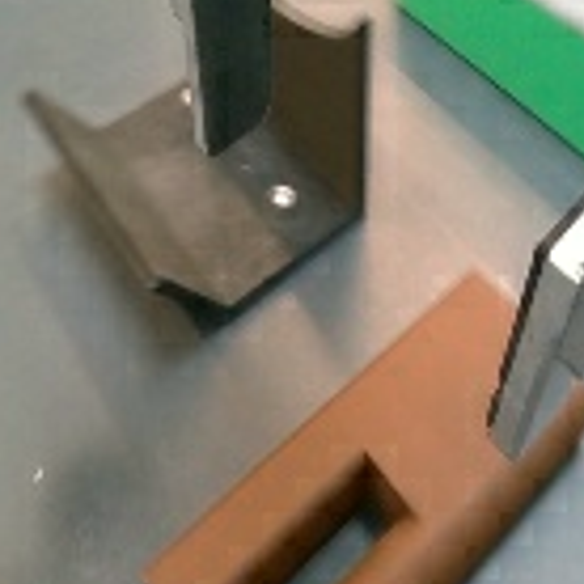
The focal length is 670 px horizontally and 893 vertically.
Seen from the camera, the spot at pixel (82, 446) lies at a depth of 25.3 centimeters.
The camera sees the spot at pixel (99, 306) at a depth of 29.1 centimeters.
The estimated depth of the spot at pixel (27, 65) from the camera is 39.3 centimeters.
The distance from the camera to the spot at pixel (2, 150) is 35.3 centimeters.
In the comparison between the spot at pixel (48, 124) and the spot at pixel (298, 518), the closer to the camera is the spot at pixel (298, 518).
